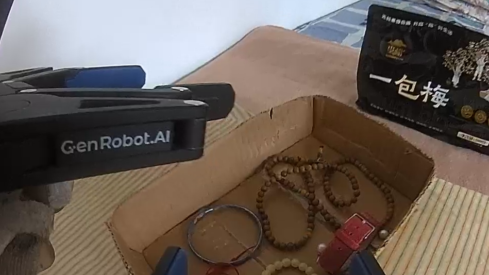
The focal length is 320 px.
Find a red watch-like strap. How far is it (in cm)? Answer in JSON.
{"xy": [348, 239], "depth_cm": 22.2}
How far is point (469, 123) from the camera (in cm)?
34.5
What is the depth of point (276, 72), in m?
0.53
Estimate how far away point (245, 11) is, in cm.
59.7
